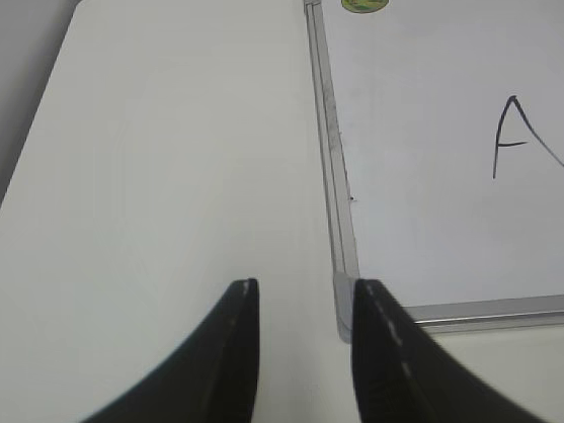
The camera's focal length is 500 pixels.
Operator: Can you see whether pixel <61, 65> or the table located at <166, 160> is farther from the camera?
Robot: Pixel <61, 65>
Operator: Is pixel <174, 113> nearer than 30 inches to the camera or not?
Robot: Yes
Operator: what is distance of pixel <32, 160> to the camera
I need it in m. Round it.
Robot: Roughly 0.50 metres
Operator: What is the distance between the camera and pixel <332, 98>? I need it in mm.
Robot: Roughly 493 millimetres
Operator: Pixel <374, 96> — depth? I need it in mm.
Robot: Roughly 487 millimetres
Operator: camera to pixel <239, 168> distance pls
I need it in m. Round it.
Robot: Roughly 0.46 metres
